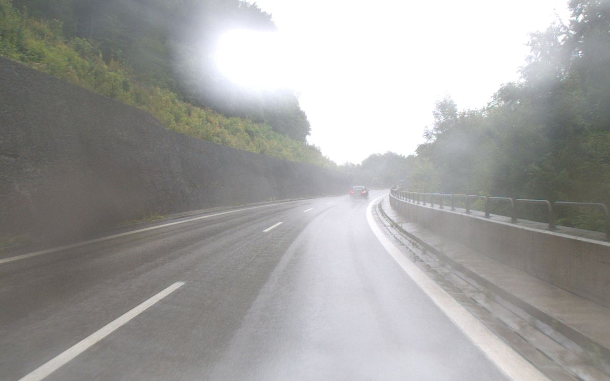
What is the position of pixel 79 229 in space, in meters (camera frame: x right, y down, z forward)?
(-6.46, 1.05, 18.94)

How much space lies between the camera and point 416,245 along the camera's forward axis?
1757cm

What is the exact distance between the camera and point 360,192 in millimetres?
65242

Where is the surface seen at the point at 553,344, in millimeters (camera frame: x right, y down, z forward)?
(2471, 1465, 6416)

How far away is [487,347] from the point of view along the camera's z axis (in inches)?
251

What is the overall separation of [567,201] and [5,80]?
1887 centimetres

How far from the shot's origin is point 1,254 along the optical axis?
14.2 metres

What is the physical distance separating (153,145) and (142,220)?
7.46m

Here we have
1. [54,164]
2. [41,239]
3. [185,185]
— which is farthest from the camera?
[185,185]

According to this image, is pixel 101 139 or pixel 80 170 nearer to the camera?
pixel 80 170

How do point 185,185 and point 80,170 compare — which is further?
point 185,185

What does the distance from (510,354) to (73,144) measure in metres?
19.3

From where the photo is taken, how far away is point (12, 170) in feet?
57.6

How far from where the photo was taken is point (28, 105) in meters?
20.0

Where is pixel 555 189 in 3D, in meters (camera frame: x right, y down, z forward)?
(8.95, -0.03, 23.01)

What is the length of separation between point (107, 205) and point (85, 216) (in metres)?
2.23

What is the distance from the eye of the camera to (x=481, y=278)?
10474 mm

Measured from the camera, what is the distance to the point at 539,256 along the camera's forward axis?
9833mm

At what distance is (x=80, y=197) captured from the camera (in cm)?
2135

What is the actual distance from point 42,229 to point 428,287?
1202 cm

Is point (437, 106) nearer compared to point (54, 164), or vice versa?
point (54, 164)

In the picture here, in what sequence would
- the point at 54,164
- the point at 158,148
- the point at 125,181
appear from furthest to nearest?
the point at 158,148 > the point at 125,181 > the point at 54,164

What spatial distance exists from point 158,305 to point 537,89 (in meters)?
20.1
